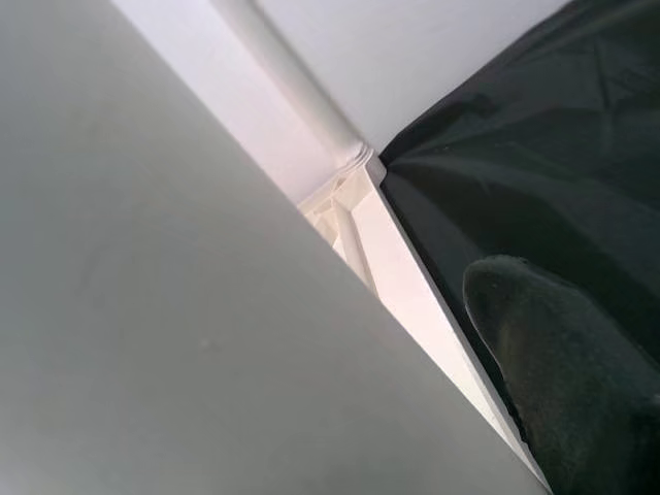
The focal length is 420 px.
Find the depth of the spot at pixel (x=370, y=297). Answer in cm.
8.0 cm
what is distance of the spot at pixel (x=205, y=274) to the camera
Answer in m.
0.071 m
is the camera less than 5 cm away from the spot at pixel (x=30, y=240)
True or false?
false
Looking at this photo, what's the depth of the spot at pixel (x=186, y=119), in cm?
7.9 cm
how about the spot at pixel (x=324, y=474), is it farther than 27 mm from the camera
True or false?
true
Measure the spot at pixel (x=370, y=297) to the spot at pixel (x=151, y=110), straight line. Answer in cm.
5.3 cm
